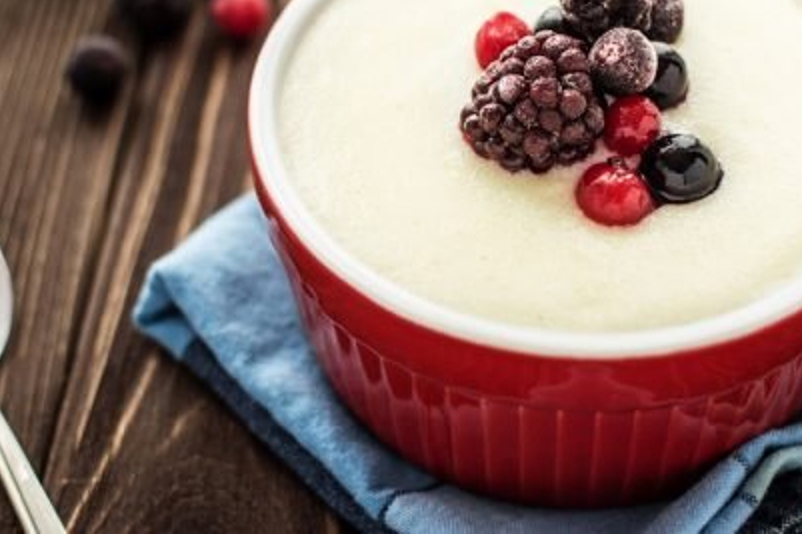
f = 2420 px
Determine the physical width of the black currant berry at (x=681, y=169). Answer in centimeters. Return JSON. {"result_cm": 1.2}
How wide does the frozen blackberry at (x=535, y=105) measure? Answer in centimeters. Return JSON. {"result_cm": 1.9}
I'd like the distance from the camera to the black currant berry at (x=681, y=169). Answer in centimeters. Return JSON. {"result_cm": 34.8}
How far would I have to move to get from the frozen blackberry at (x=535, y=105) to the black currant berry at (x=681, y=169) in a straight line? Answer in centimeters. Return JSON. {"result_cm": 2.3}
